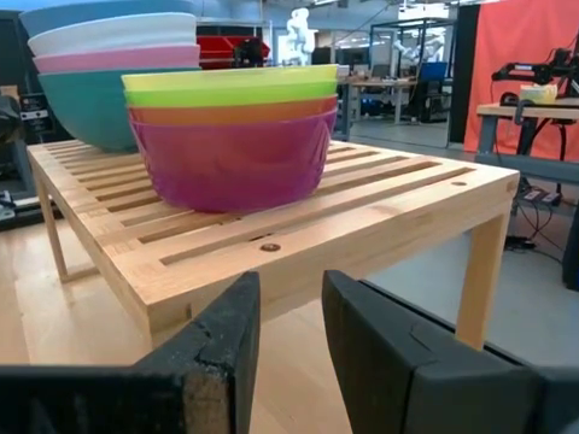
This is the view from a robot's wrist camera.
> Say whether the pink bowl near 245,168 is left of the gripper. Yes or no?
yes
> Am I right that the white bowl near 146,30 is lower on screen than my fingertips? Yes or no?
no
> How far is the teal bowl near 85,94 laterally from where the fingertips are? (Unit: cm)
14.6cm left
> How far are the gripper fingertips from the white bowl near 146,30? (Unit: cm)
around 27.1cm
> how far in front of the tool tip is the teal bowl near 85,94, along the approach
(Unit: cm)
around 23.4cm
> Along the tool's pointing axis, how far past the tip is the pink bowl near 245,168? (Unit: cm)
around 9.0cm
